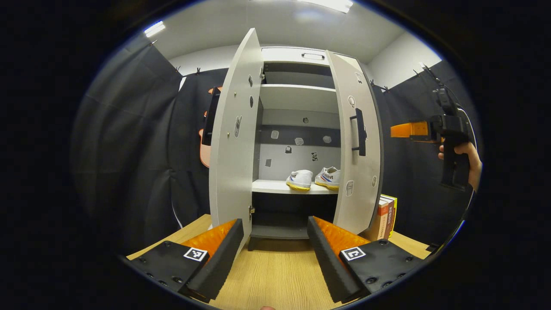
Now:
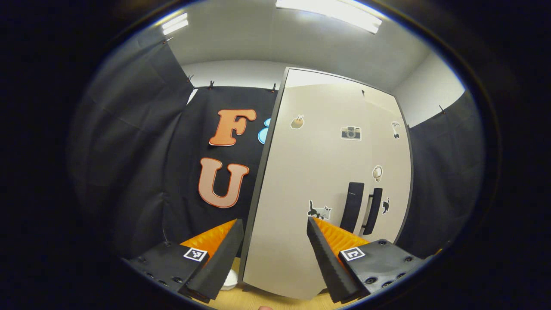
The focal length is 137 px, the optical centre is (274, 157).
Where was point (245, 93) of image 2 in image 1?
hidden
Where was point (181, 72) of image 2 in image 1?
[169, 65]
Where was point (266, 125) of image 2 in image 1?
hidden
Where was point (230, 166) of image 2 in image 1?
hidden
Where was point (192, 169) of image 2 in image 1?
[192, 144]
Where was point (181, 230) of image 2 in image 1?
[188, 203]
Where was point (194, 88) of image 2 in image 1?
[183, 76]
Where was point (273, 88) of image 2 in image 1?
hidden
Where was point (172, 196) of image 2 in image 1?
[177, 171]
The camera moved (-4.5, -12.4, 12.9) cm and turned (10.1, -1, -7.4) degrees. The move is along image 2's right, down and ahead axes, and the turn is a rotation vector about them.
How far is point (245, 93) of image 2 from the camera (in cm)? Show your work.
Match in image 1: hidden, so can't triangulate
Estimated depth: about 104.9 cm
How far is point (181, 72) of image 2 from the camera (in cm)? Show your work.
Match in image 1: (169, 65)
Lens distortion: too large to triangulate
Estimated depth: about 71.8 cm
